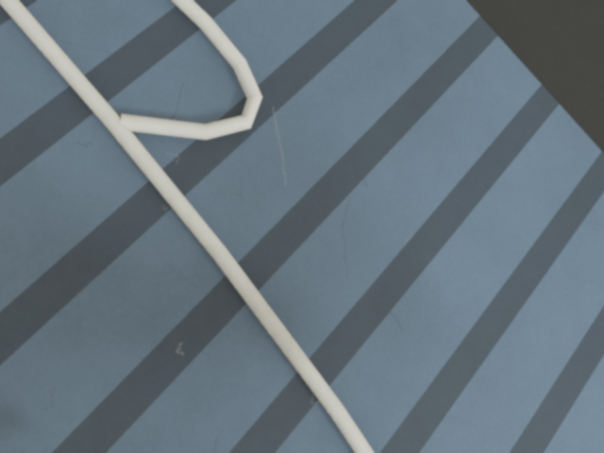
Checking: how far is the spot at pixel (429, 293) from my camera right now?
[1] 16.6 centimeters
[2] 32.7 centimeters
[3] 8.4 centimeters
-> 1
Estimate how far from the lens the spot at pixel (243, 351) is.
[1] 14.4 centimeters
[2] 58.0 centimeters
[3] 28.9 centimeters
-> 1
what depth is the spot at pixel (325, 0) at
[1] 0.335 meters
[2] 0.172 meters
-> 2
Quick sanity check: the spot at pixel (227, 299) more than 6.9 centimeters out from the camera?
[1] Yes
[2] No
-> 1
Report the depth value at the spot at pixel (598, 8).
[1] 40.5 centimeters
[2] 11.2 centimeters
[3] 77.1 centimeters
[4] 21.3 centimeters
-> 4
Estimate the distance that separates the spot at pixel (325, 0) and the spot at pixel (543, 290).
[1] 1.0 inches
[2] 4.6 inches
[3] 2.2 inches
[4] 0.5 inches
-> 2
